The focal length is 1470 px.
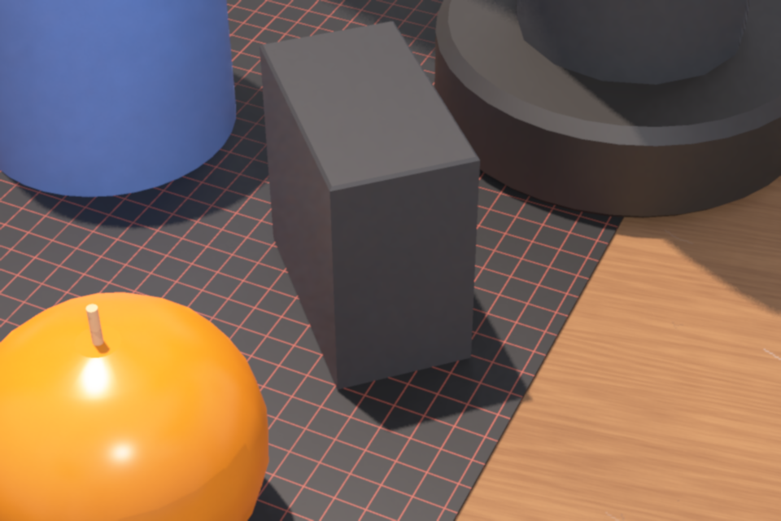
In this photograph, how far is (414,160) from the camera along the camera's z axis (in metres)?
0.37

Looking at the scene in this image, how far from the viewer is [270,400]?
40.2 centimetres

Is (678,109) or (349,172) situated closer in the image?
(349,172)

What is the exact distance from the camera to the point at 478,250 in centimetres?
45.0

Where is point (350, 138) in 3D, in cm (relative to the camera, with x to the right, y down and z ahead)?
(-1.0, -3.1, 37.4)

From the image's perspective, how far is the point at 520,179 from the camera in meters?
0.46

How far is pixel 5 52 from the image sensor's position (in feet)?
1.44

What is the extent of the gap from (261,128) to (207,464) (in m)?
0.20

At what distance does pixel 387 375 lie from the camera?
1.336ft

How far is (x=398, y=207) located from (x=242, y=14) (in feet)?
0.68

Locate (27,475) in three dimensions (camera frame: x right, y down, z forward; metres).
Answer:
(-0.078, 0.046, 0.314)

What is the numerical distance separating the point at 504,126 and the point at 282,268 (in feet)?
0.27

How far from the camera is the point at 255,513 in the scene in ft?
1.22

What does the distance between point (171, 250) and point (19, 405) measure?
0.14m

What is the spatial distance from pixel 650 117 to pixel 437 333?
0.10 metres

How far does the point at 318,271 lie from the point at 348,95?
48mm

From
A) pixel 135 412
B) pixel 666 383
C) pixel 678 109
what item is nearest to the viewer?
pixel 135 412

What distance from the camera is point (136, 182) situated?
0.47m

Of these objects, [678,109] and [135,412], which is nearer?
[135,412]

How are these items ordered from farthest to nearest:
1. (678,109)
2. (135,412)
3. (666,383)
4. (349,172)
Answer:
(678,109) → (666,383) → (349,172) → (135,412)

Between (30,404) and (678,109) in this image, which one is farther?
(678,109)

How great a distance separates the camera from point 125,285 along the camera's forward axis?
0.44m

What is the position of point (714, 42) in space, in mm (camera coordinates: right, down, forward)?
(100, -67, 453)
